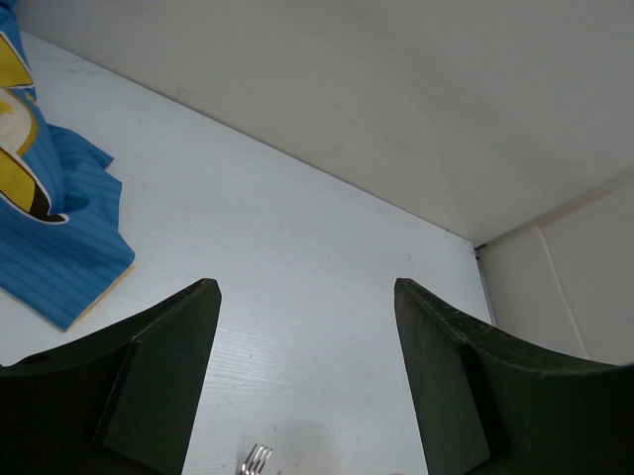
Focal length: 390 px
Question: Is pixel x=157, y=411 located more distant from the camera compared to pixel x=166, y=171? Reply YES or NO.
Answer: NO

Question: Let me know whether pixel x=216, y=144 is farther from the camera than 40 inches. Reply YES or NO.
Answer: NO

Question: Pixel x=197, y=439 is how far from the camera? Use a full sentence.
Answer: Along the camera's viewing axis, pixel x=197, y=439 is 16 inches out.

